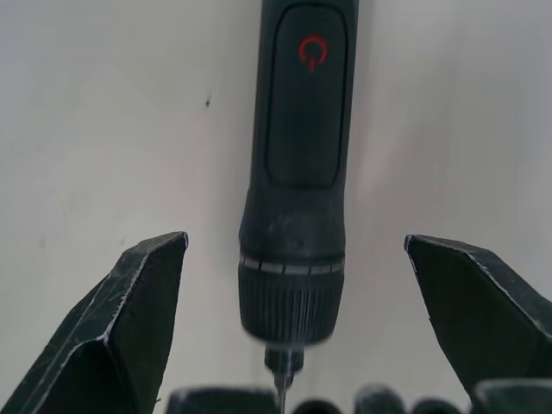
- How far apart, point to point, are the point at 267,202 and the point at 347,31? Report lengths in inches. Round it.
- 2in.
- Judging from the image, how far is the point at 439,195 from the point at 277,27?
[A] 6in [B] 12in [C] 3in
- C
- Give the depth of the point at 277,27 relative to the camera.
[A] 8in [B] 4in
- B
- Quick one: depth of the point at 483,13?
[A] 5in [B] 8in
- A
